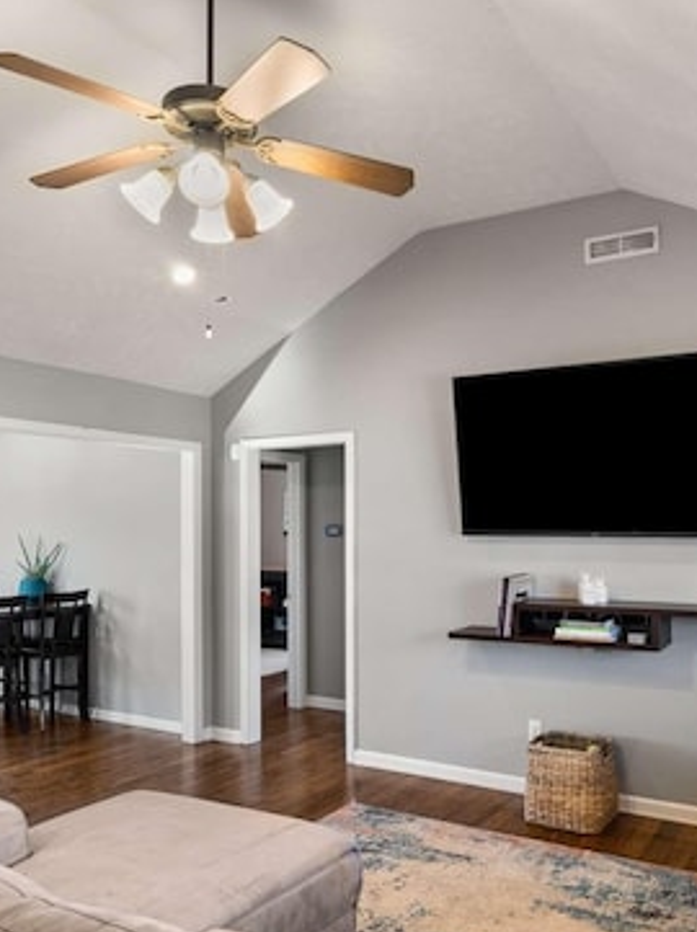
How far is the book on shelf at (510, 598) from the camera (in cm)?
428.9
